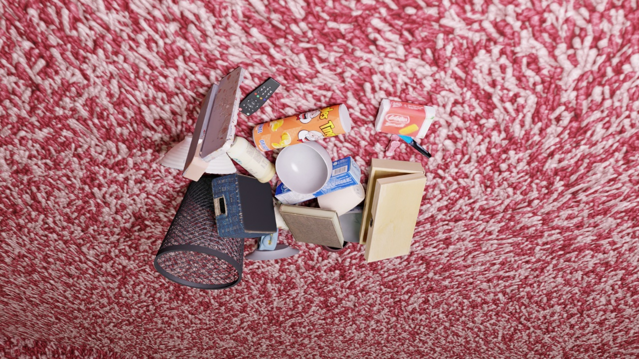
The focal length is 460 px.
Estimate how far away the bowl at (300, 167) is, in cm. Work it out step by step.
Endpoints: (275, 166), (332, 166)
Actual size ~ 13.6 cm
Size in the image = 332 - 275 = 57 px
Distance from the camera = focal length * actual size / size in the image = 460 * 13.6 / 57 = 109.8 cm
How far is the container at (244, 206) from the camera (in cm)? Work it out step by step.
Endpoints: (214, 205), (273, 205)
Actual size ~ 14.9 cm
Size in the image = 273 - 214 = 59 px
Distance from the camera = focal length * actual size / size in the image = 460 * 14.9 / 59 = 116.2 cm
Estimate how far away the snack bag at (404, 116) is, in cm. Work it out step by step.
Endpoints: (377, 114), (431, 123)
Actual size ~ 11.8 cm
Size in the image = sqrt((431 - 377)**2 + (123 - 114)**2) = 55 px
Distance from the camera = focal length * actual size / size in the image = 460 * 11.8 / 55 = 98.7 cm
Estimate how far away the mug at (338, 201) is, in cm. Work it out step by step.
Endpoints: (319, 206), (364, 192)
Actual size ~ 12.5 cm
Size in the image = sqrt((364 - 319)**2 + (206 - 192)**2) = 47 px
Distance from the camera = focal length * actual size / size in the image = 460 * 12.5 / 47 = 122.3 cm
